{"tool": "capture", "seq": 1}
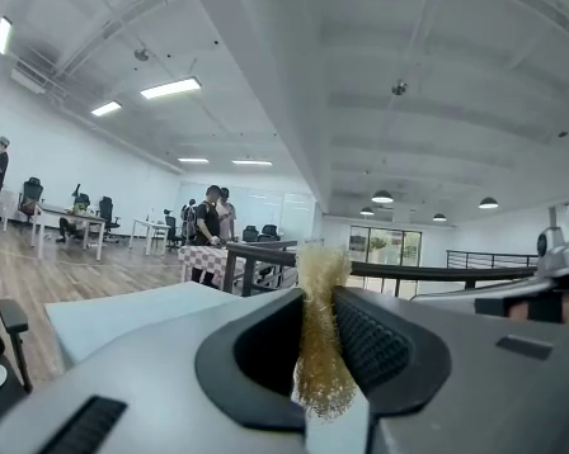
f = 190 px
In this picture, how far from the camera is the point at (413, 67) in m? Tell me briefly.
Roughly 1.70 meters.
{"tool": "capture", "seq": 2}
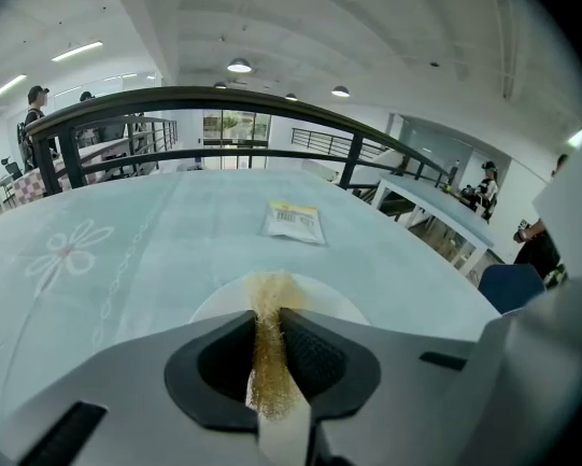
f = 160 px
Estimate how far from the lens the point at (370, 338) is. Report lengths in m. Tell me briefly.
Roughly 0.07 meters.
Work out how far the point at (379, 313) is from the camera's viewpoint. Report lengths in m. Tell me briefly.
0.15 meters.
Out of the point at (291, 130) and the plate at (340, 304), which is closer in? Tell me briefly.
The plate at (340, 304) is nearer.
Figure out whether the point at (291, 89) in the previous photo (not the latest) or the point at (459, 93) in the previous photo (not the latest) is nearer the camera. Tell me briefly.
It's the point at (291, 89) in the previous photo (not the latest).
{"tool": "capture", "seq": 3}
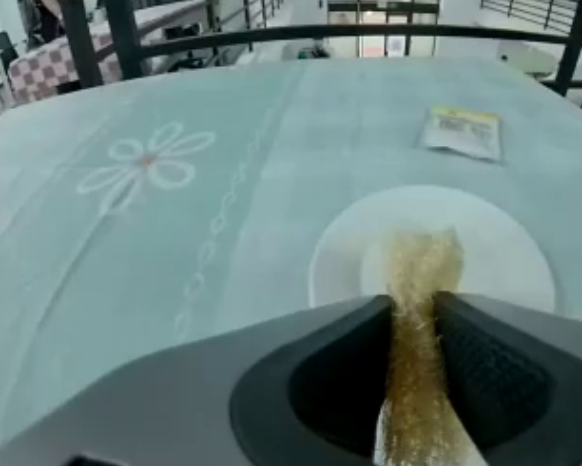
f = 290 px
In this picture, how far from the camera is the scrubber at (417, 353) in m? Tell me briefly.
Depth: 0.10 meters.
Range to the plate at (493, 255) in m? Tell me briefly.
0.16 meters.
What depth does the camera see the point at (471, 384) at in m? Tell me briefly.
Close to 0.08 meters.
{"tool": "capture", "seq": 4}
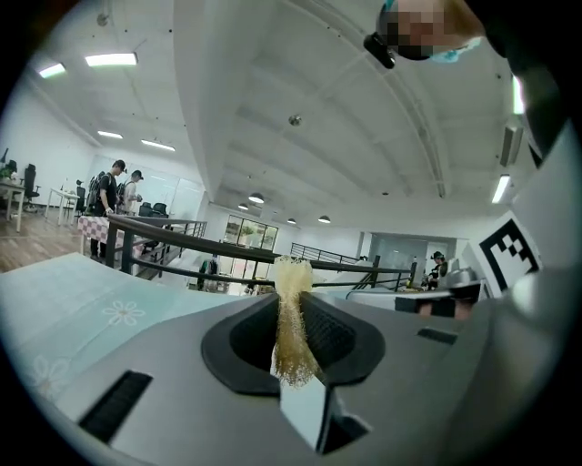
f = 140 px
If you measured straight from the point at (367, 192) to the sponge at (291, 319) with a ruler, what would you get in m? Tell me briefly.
Roughly 5.67 meters in a straight line.
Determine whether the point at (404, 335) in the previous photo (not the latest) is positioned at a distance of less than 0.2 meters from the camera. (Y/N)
Y
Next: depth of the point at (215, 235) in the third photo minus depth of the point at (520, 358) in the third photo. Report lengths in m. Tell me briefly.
About 0.17 meters further away.
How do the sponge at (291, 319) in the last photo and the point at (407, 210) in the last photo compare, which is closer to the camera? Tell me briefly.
The sponge at (291, 319) in the last photo is nearer.
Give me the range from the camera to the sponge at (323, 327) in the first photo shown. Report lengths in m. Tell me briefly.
Estimated at 0.11 meters.
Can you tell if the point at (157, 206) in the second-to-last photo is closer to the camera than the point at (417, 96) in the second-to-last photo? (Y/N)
Y
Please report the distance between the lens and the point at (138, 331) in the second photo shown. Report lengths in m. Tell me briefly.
0.08 meters, roughly.
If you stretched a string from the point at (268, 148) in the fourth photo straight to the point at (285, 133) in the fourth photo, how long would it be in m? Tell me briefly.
0.76 meters or so.
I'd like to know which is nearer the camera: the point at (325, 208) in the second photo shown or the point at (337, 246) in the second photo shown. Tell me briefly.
Pretty sure it's the point at (337, 246) in the second photo shown.
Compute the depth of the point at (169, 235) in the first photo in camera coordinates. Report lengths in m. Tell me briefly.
Approximately 4.71 meters.
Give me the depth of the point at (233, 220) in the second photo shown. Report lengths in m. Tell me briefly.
It's 0.23 meters away.
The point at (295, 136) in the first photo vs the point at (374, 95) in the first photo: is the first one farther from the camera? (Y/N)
N
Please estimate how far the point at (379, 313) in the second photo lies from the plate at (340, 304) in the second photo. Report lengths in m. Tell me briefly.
Roughly 0.05 meters in a straight line.
